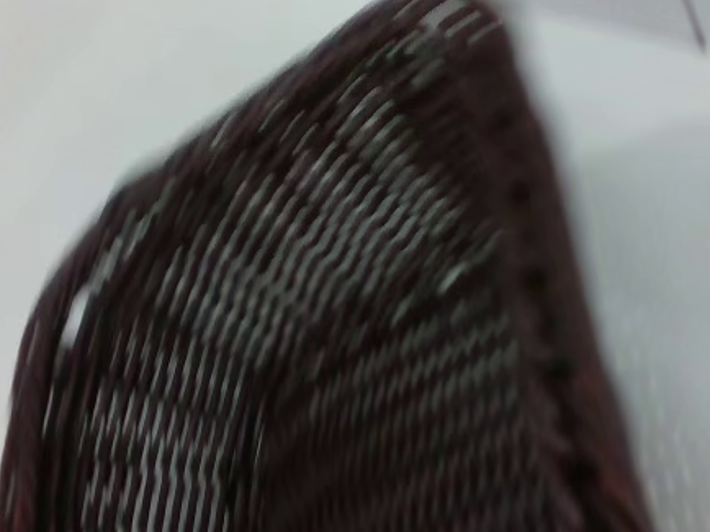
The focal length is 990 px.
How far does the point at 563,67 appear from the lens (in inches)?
17.61

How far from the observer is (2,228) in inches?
23.25

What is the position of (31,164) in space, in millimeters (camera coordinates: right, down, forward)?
(-194, -61, 605)

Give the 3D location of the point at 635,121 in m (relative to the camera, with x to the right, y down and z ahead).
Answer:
(0.118, -0.061, 0.415)

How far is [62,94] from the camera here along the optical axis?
626 mm

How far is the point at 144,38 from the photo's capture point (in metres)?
0.61

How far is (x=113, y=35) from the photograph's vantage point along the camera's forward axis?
629 mm

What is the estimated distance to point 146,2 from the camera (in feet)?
2.06

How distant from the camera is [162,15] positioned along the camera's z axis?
0.61 meters

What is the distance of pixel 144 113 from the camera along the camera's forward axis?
0.57m

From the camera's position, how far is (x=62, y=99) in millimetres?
624
